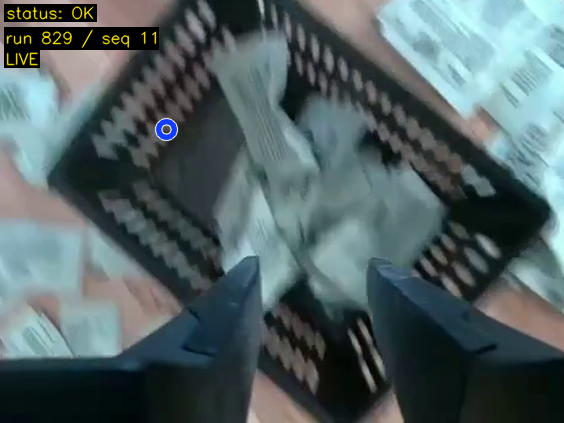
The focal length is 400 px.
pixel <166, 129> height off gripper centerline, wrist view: up 2.3cm
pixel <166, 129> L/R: left
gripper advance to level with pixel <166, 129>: 9.4cm
